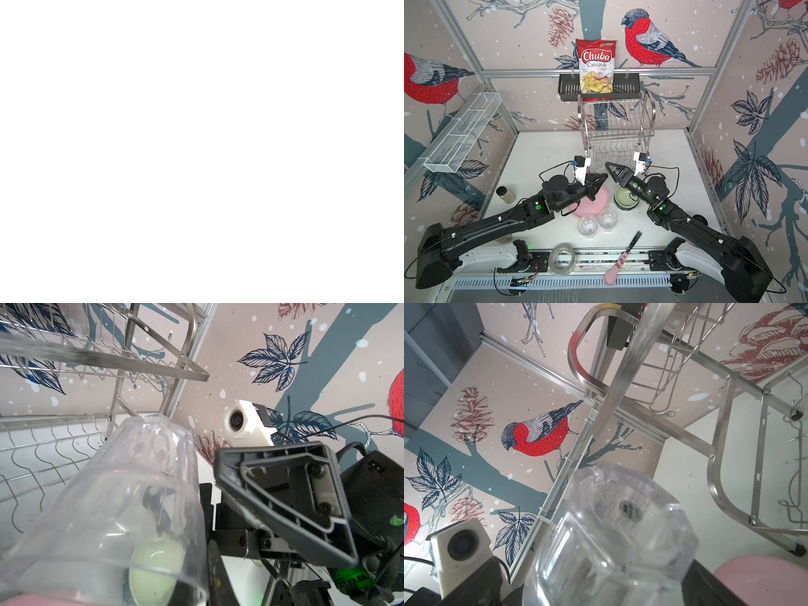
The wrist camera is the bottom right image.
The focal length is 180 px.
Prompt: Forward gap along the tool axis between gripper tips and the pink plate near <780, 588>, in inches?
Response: About 2.8 in.

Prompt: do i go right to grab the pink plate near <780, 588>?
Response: yep

